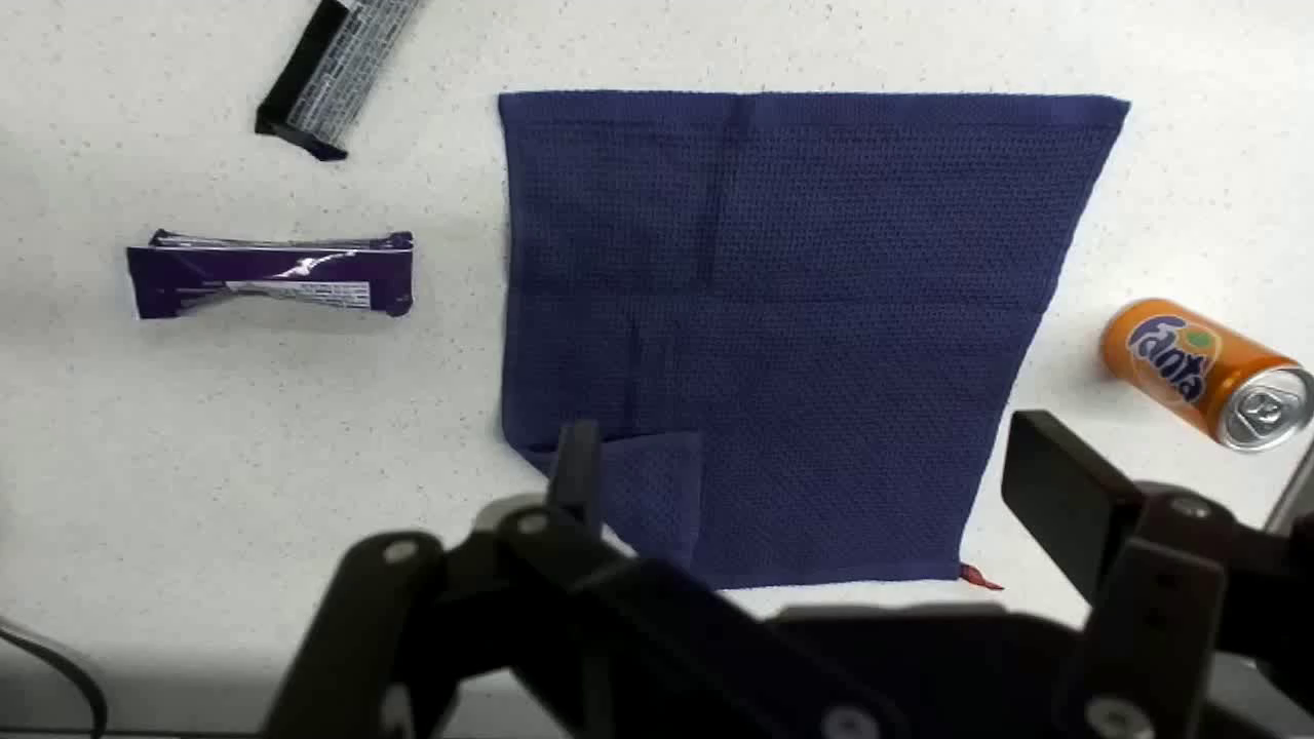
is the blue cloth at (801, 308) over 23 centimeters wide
Yep
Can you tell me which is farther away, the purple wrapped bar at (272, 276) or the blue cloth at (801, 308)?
The blue cloth, by depth.
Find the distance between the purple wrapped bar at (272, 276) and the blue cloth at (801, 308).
Roughly 29.9 centimeters in a straight line.
